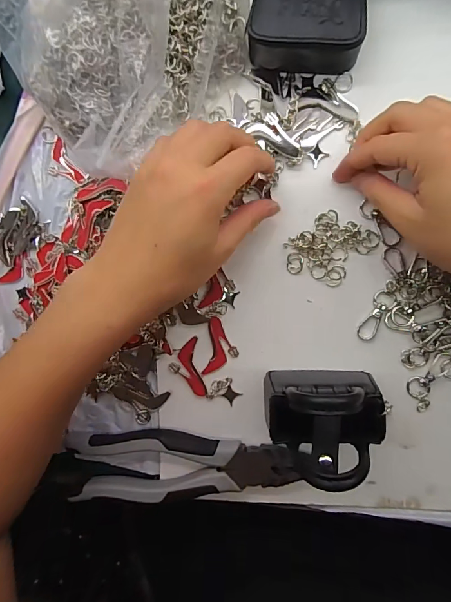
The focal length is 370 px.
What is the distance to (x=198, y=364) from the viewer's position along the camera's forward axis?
292mm

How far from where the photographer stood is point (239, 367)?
0.949ft

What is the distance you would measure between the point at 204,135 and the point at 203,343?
148mm

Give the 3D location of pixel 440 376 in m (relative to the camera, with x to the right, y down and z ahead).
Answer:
(0.156, 0.055, 0.264)

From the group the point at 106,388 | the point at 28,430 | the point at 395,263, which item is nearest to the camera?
the point at 28,430

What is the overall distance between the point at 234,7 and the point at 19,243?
0.24 m

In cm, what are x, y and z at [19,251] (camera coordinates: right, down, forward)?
(-17.1, -4.1, 31.6)

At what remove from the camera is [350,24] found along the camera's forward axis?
0.785 feet

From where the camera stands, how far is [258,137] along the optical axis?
0.28 m

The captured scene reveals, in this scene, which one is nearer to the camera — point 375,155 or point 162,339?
point 375,155

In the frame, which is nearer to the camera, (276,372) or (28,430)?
(28,430)

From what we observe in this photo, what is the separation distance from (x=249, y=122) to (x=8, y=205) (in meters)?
0.21

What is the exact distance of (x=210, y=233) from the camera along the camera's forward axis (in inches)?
8.54

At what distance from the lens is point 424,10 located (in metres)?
0.27

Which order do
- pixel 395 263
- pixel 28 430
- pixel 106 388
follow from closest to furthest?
1. pixel 28 430
2. pixel 395 263
3. pixel 106 388

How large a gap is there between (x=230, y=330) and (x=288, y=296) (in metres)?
0.05

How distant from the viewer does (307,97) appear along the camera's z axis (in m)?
0.27

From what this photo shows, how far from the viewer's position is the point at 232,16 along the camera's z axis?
0.849 feet

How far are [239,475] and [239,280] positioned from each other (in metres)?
0.15

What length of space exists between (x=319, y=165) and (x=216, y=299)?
126 millimetres

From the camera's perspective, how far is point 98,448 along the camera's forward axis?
28.9 cm

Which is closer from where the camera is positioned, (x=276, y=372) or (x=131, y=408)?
(x=276, y=372)

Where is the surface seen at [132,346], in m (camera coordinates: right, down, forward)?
(-0.074, 0.036, 0.297)
